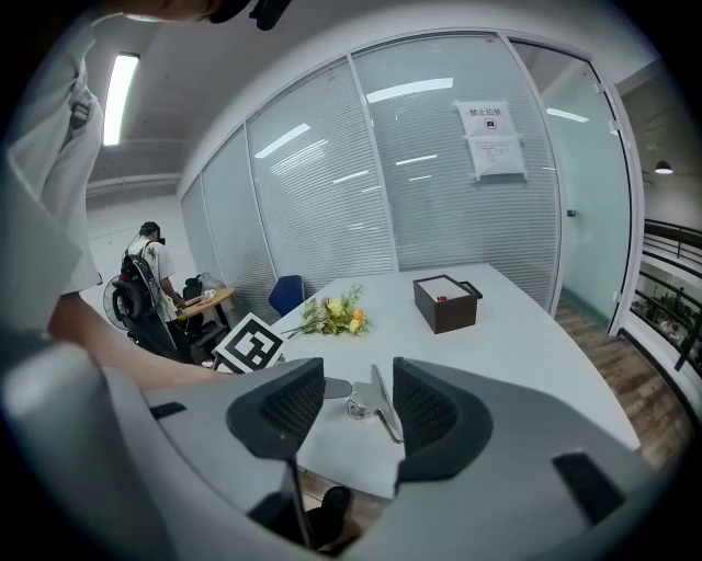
### Which has more distance from the camera: the spot at <444, 381> or the spot at <271, 138>?
The spot at <271, 138>.

### Need the closer of the spot at <246, 256> and the spot at <335, 199> to the camera.
The spot at <335, 199>.

### Is the spot at <488, 164> nearer to the point the photo was taken from than the spot at <425, 382>? Return a boolean.
False

### Work out how far the spot at <445, 377> is from the camera's viewpoint.
7.1 cm.

